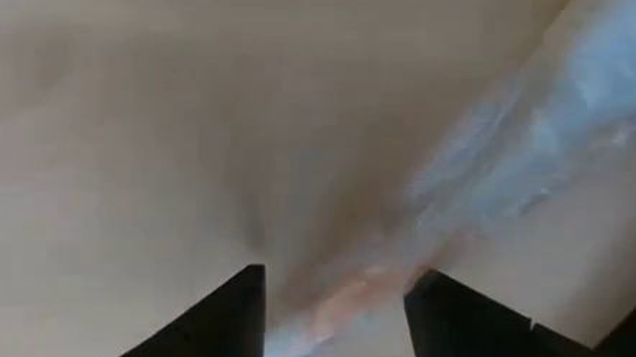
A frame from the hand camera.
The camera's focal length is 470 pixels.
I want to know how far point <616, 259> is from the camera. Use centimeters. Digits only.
13.7
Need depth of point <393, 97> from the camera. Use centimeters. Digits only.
9.6
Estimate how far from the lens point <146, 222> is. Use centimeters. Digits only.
11.5
